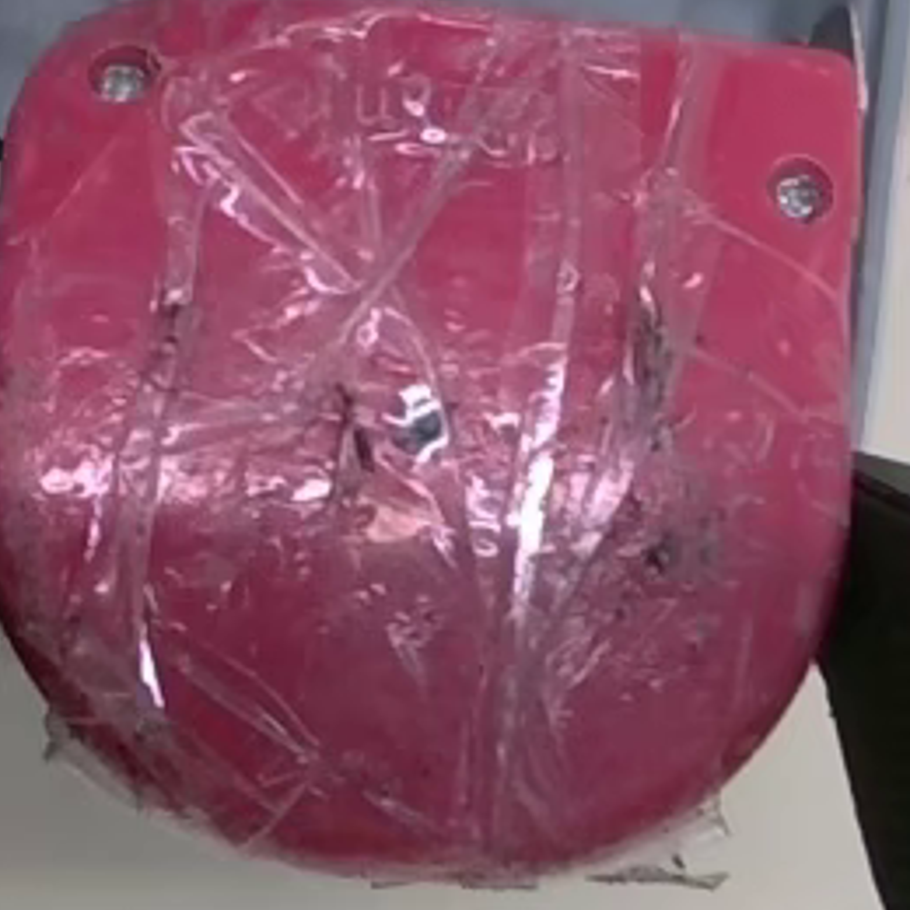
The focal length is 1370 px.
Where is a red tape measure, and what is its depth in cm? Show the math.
Pixel: (411, 547)
Opposite edges: (357, 874), (465, 9)
Size in the image = √((465 − 357)² + (874 − 9)²) = 872 px
Physical size ≈ 5.5 cm
Distance from the camera = focal length × physical size / size in the image = 1370 × 5.5 / 872 = 8.6 cm
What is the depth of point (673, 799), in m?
0.084
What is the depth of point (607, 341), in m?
0.085
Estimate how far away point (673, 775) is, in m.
0.084
